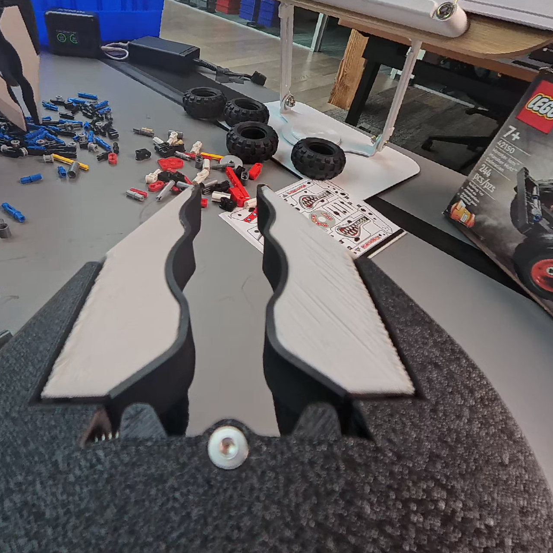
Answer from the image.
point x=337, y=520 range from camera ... 5.2 cm
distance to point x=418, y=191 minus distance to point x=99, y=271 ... 30.8 cm
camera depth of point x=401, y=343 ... 7.9 cm
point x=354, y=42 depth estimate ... 217.4 cm
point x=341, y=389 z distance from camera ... 7.0 cm
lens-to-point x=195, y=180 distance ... 30.2 cm
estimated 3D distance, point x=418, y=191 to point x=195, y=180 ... 24.5 cm
